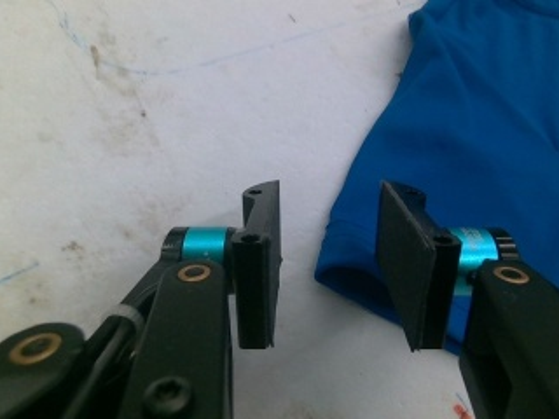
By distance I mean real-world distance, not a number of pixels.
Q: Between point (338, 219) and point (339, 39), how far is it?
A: approx. 3.8 inches
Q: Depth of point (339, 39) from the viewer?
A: approx. 6.9 inches
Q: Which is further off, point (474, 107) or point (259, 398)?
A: point (474, 107)
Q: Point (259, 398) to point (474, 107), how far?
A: approx. 5.8 inches
